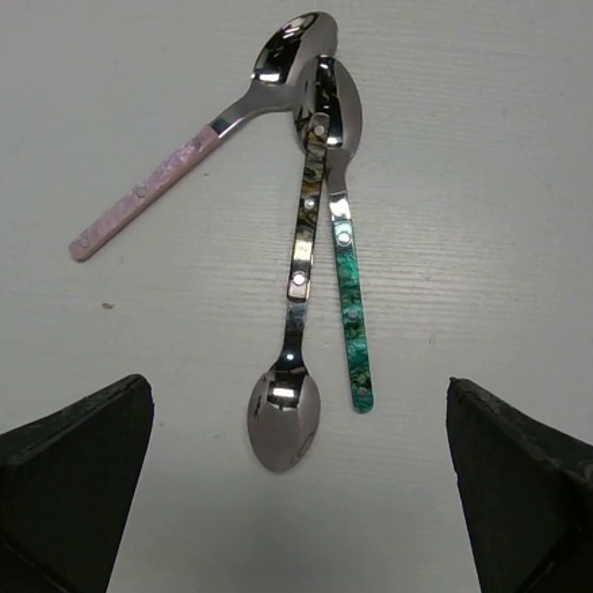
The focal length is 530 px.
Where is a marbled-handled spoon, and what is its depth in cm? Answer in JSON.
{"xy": [309, 34], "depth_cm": 30.7}
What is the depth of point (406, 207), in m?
0.329
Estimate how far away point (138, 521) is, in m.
0.315
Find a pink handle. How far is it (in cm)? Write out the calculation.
Location: (205, 142)
Edge pixels: (71, 257), (215, 132)
Size in the image = √((215 - 71)² + (257 - 132)²) = 191 px
True size ≈ 11.5 cm
Distance = focal length × true size / size in the image = 530 × 11.5 / 191 = 31.9 cm
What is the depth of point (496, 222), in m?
0.328
